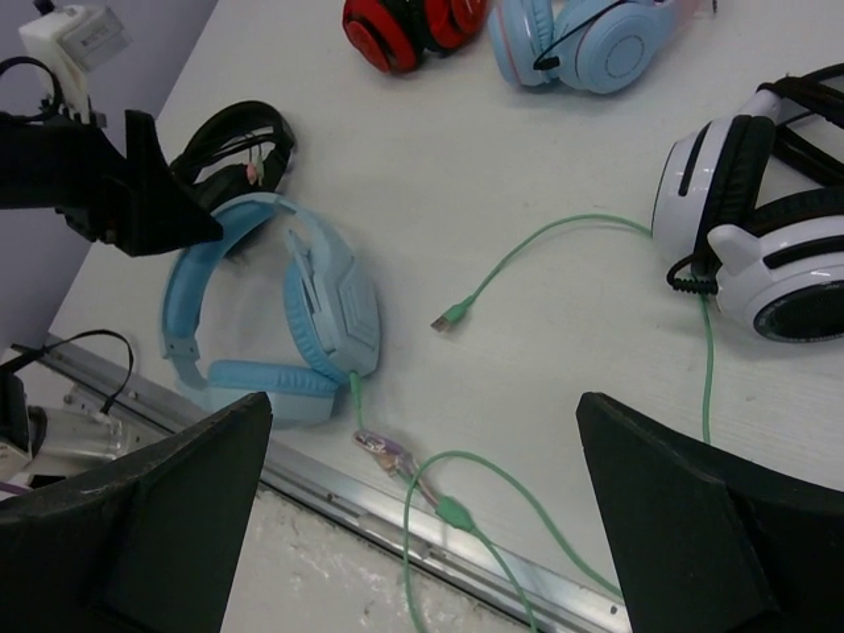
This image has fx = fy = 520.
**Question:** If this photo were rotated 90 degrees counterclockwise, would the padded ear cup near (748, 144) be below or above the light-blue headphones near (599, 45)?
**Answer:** Above.

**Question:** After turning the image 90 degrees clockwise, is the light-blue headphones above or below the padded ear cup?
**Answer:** Above.

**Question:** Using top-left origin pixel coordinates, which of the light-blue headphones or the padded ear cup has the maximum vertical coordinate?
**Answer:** The padded ear cup.

